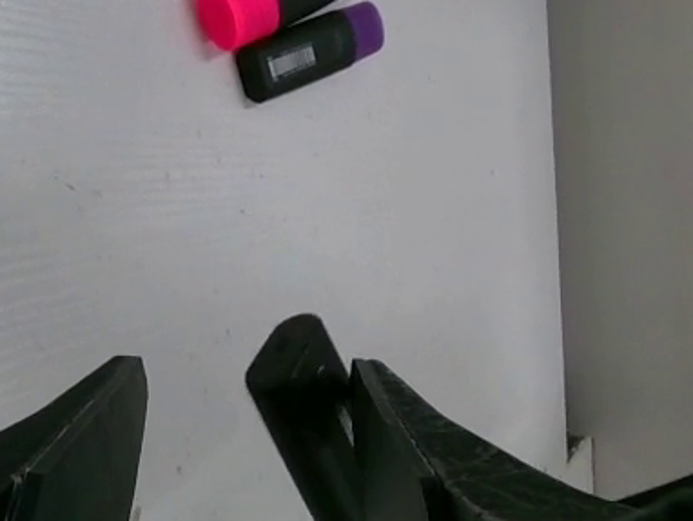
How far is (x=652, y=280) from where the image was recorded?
75.5 cm

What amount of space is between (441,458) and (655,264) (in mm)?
726

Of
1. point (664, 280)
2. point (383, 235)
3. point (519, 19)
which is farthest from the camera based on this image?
point (664, 280)

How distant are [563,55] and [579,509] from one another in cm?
75.7

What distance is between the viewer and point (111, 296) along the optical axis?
231mm

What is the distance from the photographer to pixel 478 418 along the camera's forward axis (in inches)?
20.64

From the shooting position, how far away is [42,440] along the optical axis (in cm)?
9.3

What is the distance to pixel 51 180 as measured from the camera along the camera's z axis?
0.695 ft

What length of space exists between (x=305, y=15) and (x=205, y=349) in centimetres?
15.7

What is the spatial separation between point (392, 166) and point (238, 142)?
5.50 inches

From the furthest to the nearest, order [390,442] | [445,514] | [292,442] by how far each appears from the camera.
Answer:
[292,442] > [390,442] > [445,514]

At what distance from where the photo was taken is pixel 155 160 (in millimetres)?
250

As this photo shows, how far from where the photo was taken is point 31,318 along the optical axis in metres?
0.20

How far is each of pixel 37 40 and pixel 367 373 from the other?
0.15 meters

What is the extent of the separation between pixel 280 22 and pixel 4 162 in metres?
0.14

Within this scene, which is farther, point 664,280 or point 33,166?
point 664,280

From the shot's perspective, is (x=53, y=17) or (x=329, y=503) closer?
(x=329, y=503)

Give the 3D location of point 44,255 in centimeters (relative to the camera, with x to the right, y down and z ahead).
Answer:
(-9.2, -0.2, 20.9)

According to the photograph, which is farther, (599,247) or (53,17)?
(599,247)

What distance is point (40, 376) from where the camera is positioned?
20.6cm

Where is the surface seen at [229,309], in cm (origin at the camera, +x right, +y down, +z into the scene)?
(-4.8, 2.0, 28.5)

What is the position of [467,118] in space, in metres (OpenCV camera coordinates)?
(0.083, -0.098, 0.512)

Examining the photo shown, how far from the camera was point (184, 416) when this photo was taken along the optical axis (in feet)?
0.85
